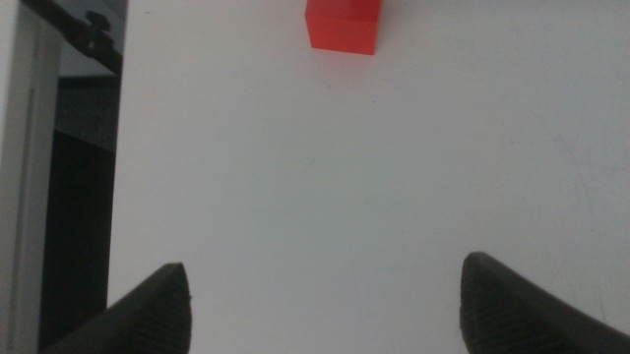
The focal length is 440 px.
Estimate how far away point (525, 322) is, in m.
0.086
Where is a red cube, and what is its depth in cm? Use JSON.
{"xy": [342, 20], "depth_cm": 30.3}
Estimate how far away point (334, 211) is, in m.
0.330
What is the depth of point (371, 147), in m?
0.334
